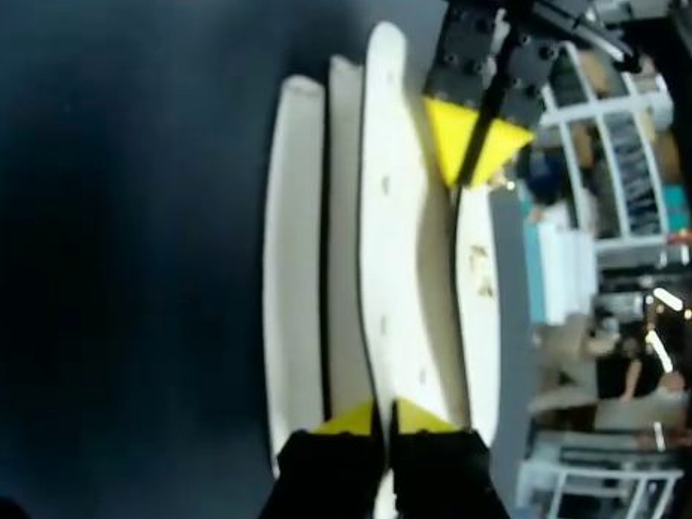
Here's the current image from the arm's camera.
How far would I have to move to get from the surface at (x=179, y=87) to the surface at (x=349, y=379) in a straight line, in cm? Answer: 14.3
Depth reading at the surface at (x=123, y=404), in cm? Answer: 8.4
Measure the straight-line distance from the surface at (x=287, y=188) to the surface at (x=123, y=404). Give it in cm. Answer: 11.2
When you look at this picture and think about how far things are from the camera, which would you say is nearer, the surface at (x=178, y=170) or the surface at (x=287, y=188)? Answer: surface at (x=178, y=170)
